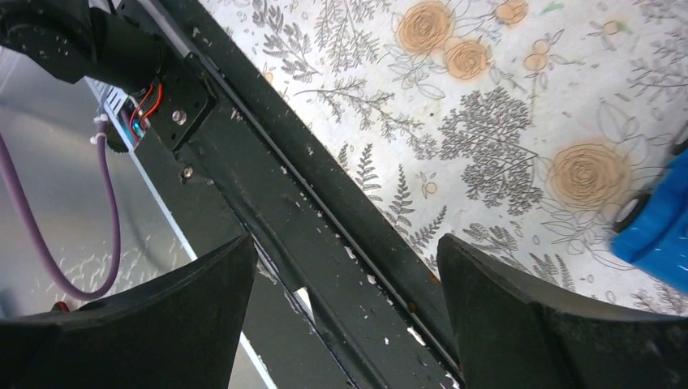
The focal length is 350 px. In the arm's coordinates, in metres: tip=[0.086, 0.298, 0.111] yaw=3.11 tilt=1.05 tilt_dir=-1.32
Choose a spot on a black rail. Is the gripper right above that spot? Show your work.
Black rail: at (325, 235)
Spot straight below the gripper: (413, 239)
Error right in the image ≈ -0.068 m
Error up in the image ≈ 0.004 m
Image right, in the arm's axes = (cos(yaw), sin(yaw)) = (cos(3.11), sin(3.11)) = (-1.000, 0.032)
Image up, in the arm's axes = (-sin(yaw), cos(yaw)) = (-0.032, -1.000)
Move = error right × image right + error up × image up = -0.068 × (-1.000, 0.032) + 0.004 × (-0.032, -1.000) = (0.068, -0.006) m
Goal = tip + move = (0.086, 0.298) + (0.068, -0.006) = (0.154, 0.292) m
Distance to move = √(0.068² + (-0.006)²) = 0.068 m
Lined up (within 0.02 m)? 0.068 ≥ 0.02, so no
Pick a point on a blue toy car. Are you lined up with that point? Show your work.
Blue toy car: at (657, 219)
Spot straight below the gripper: (413, 239)
Error right in the image ≈ 0.127 m
Error up in the image ≈ 0.010 m
Image right, in the arm's axes = (cos(yaw), sin(yaw)) = (cos(3.11), sin(3.11)) = (-1.000, 0.032)
Image up, in the arm's axes = (-sin(yaw), cos(yaw)) = (-0.032, -1.000)
Move = error right × image right + error up × image up = 0.127 × (-1.000, 0.032) + 0.010 × (-0.032, -1.000) = (-0.127, -0.006) m
Goal = tip + move = (0.086, 0.298) + (-0.127, -0.006) = (-0.041, 0.292) m
Distance to move = √((-0.127)² + (-0.006)²) = 0.127 m
Lined up (within 0.02 m)? 0.127 ≥ 0.02, so no
